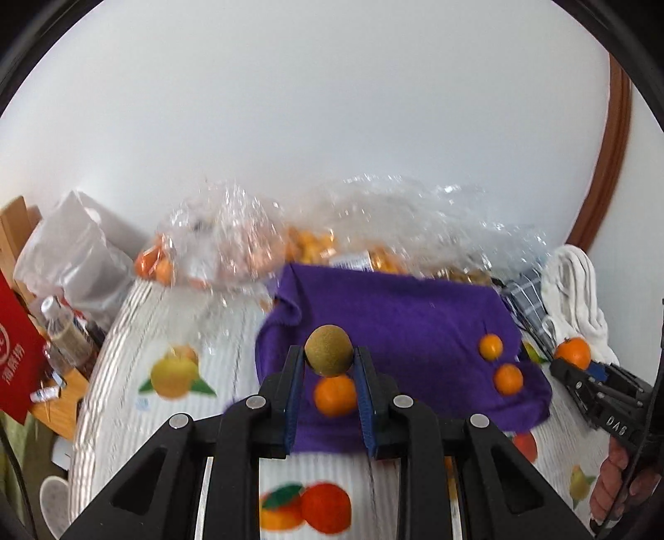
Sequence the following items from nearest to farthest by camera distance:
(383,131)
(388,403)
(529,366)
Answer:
(388,403)
(529,366)
(383,131)

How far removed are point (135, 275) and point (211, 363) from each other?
0.641 ft

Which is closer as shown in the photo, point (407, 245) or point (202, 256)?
point (202, 256)

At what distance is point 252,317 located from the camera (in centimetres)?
29.3

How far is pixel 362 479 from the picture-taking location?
6.96 inches

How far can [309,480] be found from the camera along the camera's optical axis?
0.172 m

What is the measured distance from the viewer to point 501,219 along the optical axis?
1.399 ft

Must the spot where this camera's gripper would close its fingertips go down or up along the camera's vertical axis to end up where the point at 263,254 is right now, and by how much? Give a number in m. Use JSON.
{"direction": "up", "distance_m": 0.076}

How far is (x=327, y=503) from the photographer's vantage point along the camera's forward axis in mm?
157

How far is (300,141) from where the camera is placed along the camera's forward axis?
327 millimetres

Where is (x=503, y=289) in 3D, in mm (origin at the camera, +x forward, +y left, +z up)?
(384, -318, -2)

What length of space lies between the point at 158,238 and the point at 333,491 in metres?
0.373

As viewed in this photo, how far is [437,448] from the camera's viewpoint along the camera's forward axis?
54 millimetres

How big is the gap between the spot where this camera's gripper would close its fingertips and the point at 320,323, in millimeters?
167

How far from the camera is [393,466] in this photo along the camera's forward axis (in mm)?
188

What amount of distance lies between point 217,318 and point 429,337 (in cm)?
26.3

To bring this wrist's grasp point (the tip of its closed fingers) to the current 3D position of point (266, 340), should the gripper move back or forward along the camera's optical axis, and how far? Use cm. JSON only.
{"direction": "forward", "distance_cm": 10.2}

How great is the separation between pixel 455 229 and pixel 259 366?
34.3cm

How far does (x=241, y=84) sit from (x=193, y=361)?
365 mm

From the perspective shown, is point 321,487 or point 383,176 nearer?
point 321,487

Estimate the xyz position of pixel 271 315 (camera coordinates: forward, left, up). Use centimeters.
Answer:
(24.8, 5.6, -2.7)

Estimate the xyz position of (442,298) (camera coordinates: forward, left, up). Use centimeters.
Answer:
(34.7, -16.7, -1.5)

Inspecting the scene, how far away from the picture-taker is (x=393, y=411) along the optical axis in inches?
2.86

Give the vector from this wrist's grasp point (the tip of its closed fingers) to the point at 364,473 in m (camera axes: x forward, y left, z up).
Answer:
(0.051, -0.033, -0.129)

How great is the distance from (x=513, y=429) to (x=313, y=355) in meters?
0.281

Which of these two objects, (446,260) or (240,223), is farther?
(446,260)

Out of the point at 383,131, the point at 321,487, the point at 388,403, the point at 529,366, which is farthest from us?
the point at 383,131
